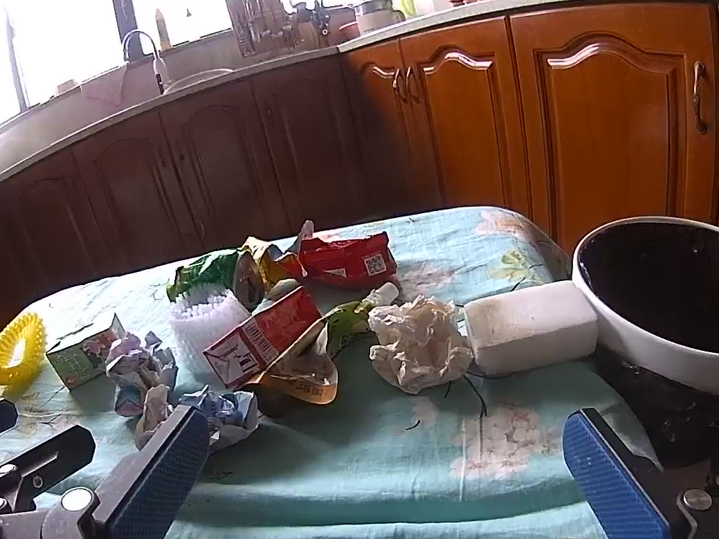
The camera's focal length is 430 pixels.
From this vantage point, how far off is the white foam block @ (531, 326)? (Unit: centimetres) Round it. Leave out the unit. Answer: 24
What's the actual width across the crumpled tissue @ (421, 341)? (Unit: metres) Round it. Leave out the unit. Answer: 0.06
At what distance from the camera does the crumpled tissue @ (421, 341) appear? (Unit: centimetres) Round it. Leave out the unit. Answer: 25
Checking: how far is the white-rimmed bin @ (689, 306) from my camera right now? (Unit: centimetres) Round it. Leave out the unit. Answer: 33
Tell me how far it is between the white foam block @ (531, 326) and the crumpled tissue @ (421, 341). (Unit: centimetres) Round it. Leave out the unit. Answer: 7
